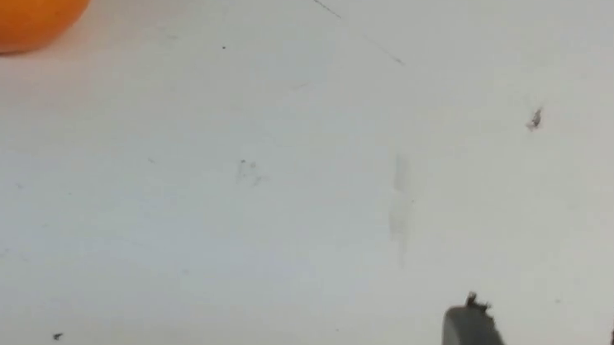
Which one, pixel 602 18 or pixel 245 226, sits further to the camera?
pixel 602 18

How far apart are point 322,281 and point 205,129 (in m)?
0.094

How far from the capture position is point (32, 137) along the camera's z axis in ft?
0.994

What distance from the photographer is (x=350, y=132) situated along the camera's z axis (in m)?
0.343

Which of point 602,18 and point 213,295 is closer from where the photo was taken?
point 213,295

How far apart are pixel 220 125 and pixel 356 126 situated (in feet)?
0.208

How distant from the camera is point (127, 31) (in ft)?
1.224

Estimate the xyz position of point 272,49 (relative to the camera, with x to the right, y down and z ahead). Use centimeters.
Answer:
(-1.8, -6.3, 38.3)

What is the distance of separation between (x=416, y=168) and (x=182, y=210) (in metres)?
0.107

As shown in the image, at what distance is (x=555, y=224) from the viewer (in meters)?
0.322

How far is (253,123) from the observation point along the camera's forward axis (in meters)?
0.336

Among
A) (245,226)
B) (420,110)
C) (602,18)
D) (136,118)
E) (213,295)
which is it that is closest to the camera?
(213,295)

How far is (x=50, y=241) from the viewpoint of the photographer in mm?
265

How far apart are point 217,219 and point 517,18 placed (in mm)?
250

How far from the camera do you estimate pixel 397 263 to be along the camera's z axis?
0.944 feet

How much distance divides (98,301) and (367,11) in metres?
0.246

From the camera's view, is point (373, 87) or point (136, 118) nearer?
point (136, 118)

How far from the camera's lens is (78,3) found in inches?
13.14

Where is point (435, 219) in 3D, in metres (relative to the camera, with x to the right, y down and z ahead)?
(0.053, 0.019, 0.310)

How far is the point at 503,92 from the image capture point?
0.388 metres

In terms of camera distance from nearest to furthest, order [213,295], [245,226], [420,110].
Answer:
[213,295], [245,226], [420,110]

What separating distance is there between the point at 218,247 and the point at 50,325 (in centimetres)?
6.7

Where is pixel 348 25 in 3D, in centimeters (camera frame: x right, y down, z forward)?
(2.2, -8.0, 41.3)
